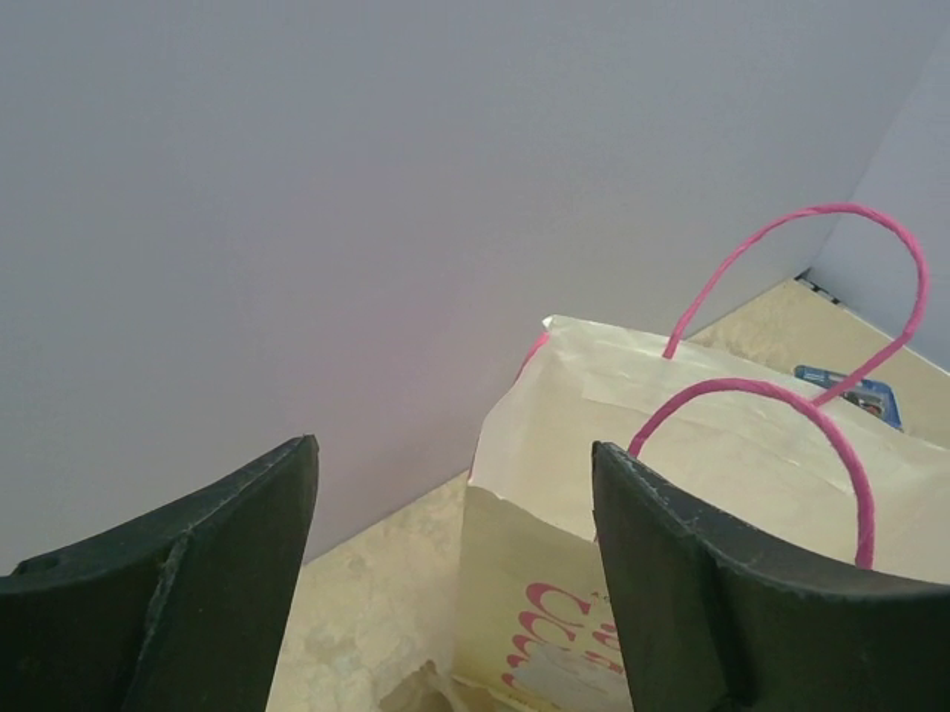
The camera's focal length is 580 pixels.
Operator: Compute the distance along the gripper's forward axis from the finger tips to the bag near [536, 641]. Report lengths in mm.
Robot: 10mm
Operator: Tell me which way, left or right, the TCP should go for the bag near [536, 641].
Robot: Right
